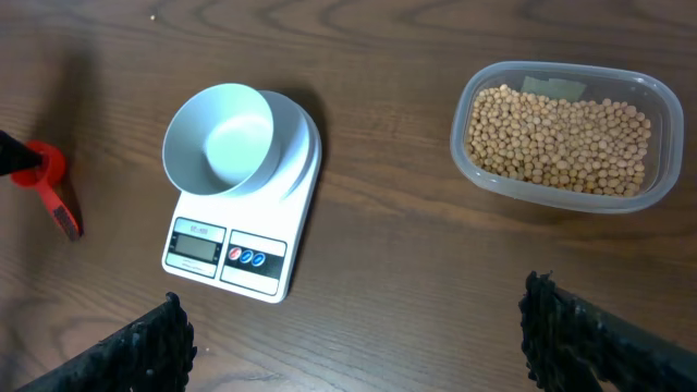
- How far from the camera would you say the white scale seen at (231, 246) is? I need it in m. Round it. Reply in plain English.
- 0.37 meters from the camera.
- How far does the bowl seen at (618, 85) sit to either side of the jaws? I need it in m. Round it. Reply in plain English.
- Around 0.22 meters right.
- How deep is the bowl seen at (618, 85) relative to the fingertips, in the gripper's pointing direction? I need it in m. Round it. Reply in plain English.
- Estimated 0.22 meters.
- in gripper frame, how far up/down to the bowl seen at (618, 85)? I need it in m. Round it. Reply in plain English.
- Shift 0.03 meters up.
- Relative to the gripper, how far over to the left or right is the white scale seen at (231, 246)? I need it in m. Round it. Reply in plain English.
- 0.12 meters left or so.
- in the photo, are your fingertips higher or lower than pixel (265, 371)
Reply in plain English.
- In the photo, the fingertips appear higher than pixel (265, 371).
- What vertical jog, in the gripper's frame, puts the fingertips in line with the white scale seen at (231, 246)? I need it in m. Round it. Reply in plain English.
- It's 0.13 meters down in the gripper's frame.
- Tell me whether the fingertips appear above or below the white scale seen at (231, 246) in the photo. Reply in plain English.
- In the photo, the fingertips are below the white scale seen at (231, 246).
